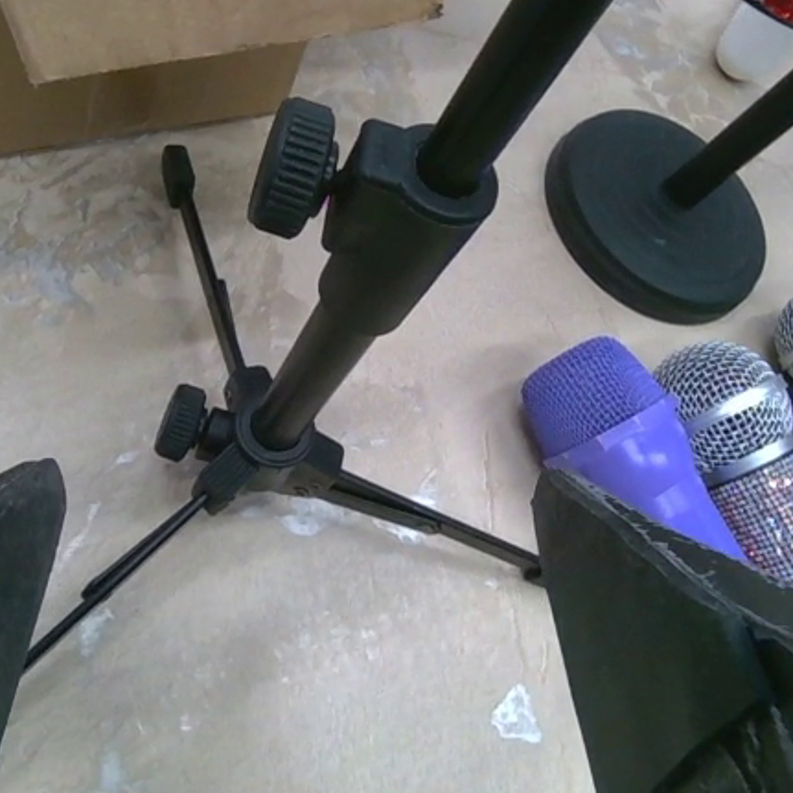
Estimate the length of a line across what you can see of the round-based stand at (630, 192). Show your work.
Actual span ~ 10.6 cm
Edge pixels: (570, 132), (740, 302)
Span in pixels = sqrt((740 - 570)**2 + (302 - 132)**2) = 240 px
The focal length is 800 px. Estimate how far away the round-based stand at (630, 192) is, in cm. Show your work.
Distance = focal length * actual span / span in pixels = 800 * 10.6 / 240 = 35.3 cm
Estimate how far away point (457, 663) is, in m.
0.251
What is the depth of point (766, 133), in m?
0.309
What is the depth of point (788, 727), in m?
0.068
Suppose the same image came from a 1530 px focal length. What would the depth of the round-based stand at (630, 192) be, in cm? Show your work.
Distance = focal length * actual span / span in pixels = 1530 * 10.6 / 240 = 67.6 cm
